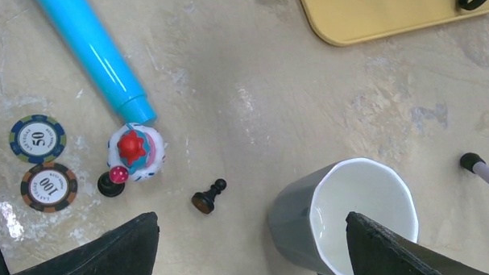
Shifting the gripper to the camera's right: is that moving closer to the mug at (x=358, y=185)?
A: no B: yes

B: yes

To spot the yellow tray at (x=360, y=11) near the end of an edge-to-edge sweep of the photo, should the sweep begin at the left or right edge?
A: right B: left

B: left

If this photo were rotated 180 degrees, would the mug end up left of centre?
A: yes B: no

A: yes

